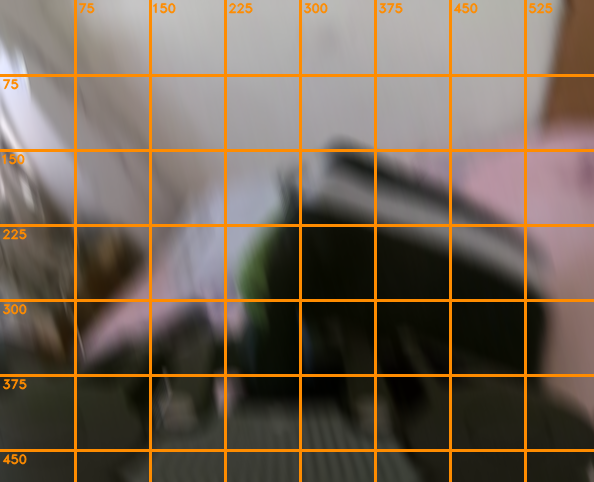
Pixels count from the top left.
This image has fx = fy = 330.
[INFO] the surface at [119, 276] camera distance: 0.697 m
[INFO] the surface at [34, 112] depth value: 0.516 m
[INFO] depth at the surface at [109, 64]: 0.532 m
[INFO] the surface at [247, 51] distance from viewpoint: 0.433 m
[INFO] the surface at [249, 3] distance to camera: 0.371 m
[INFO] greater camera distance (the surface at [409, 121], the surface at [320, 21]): the surface at [409, 121]
